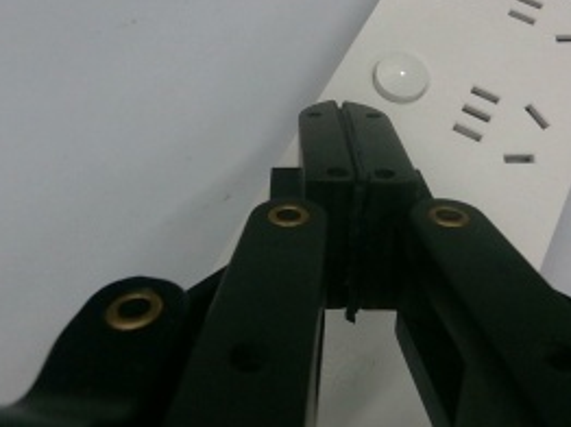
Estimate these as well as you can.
Input: After a horizontal flip (left swapped with right), which half of the image would the strip be in, left or right?
Output: left
Input: Shifting the strip which way, right or left in the camera view, would widen the horizontal gap between it and the round button seen at column 399, row 77?
Output: right
